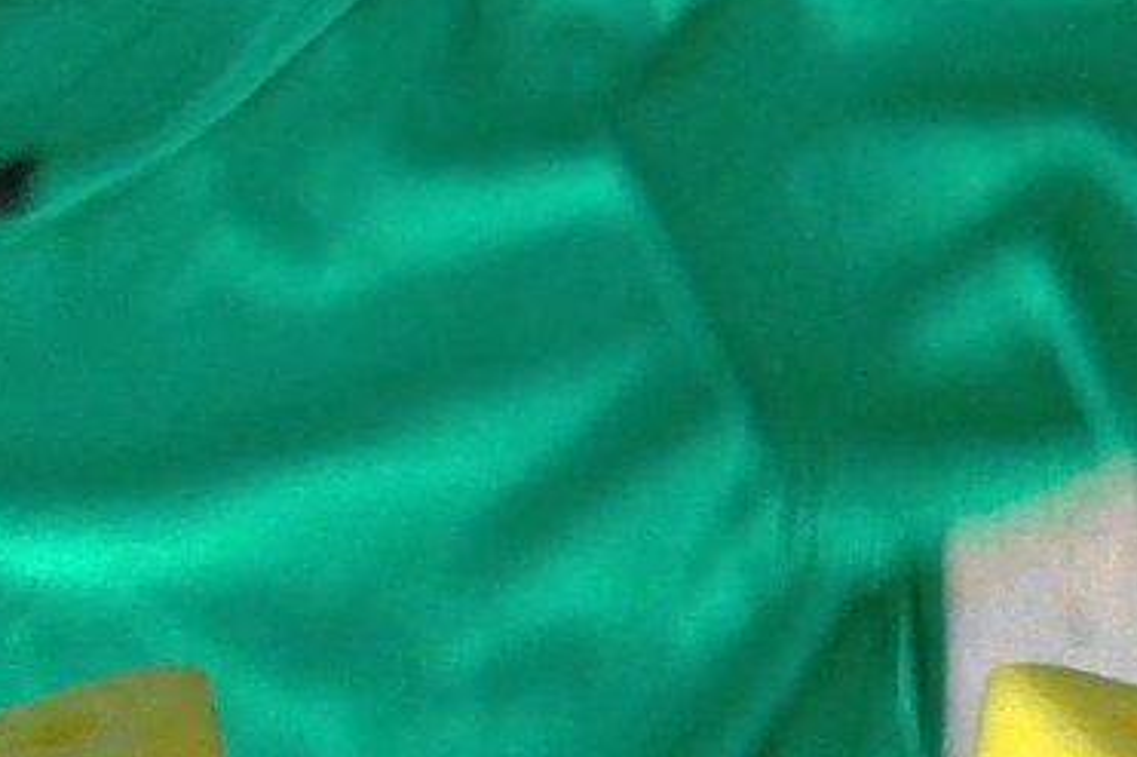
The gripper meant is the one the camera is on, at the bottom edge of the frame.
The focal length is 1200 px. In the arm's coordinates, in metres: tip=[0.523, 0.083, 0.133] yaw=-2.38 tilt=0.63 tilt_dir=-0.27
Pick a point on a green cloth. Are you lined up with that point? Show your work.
Green cloth: at (691, 84)
Where the gripper would land if lowered straight down: (812, 548)
Error right in the image ≈ -0.019 m
Error up in the image ≈ 0.073 m
Image right, in the arm's axes = (cos(yaw), sin(yaw)) = (cos(-2.38), sin(-2.38)) = (-0.724, -0.690)
Image up, in the arm's axes = (-sin(yaw), cos(yaw)) = (0.690, -0.724)
Move = error right × image right + error up × image up = -0.019 × (-0.724, -0.690) + 0.073 × (0.690, -0.724) = (0.064, -0.040) m
Goal = tip + move = (0.523, 0.083) + (0.064, -0.040) = (0.587, 0.043) m
Length of the move = √(0.064² + (-0.040)²) = 0.075 m
Lined up (within 0.02 m)? 0.075 ≥ 0.02, so no
